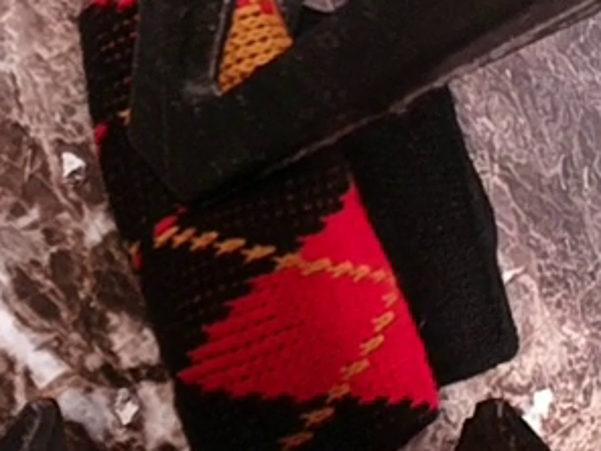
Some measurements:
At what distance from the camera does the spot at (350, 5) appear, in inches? The depth of the spot at (350, 5) is 2.6in.
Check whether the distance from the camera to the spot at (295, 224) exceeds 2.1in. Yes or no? yes
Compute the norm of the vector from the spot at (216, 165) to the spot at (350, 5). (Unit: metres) The spot at (216, 165) and the spot at (350, 5) sit about 0.029m from each other.
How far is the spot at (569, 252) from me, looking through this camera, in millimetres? The spot at (569, 252) sits 163mm from the camera.
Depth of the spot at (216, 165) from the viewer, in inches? From the viewpoint of this photo, the spot at (216, 165) is 3.4in away.
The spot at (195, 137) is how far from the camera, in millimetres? The spot at (195, 137) appears at a camera distance of 86mm.
